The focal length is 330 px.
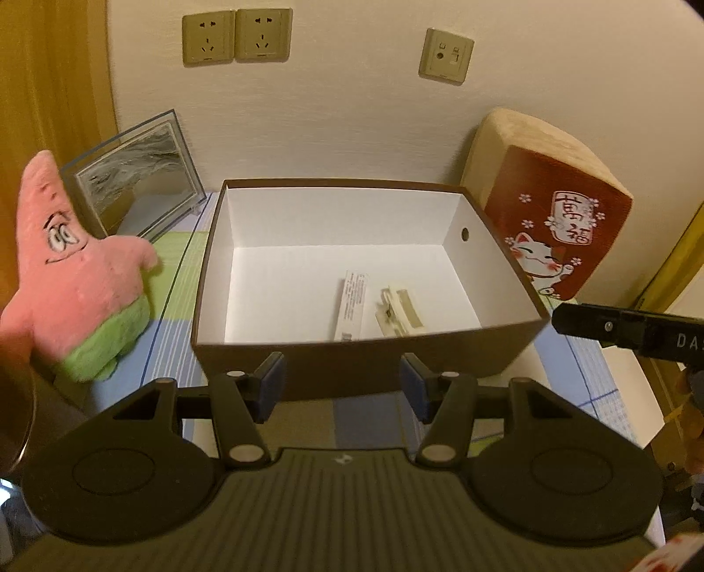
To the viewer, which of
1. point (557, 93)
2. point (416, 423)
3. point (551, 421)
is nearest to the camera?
point (551, 421)

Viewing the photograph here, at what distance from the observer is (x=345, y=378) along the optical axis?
29.5cm

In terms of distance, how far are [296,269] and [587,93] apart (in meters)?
0.70

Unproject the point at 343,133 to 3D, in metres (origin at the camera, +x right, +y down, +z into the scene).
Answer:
(0.000, -0.252, 0.525)

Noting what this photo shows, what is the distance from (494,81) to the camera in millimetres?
464

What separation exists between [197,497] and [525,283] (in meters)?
0.37

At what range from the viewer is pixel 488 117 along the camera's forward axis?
0.45 metres

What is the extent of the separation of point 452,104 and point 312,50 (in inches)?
10.18

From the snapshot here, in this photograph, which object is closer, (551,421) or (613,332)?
(551,421)

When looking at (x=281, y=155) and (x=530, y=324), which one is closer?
(x=530, y=324)

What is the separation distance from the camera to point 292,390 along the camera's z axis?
0.30 metres

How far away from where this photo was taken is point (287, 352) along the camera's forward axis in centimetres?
24.4

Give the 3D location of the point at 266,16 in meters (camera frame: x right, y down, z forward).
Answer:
(-0.113, -0.387, 0.357)

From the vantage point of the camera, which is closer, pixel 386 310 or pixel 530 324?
pixel 530 324

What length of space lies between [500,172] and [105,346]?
498 mm

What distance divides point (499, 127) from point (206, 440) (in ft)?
1.76

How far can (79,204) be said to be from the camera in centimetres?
32.1

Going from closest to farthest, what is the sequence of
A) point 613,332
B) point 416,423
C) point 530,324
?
point 613,332 < point 530,324 < point 416,423

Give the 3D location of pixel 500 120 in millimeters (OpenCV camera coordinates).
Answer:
(240, -244, 418)

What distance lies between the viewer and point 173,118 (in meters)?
0.43

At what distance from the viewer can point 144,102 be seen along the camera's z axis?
0.41 metres

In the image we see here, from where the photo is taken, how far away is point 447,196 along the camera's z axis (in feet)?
1.49

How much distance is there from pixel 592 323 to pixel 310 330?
12.07 inches
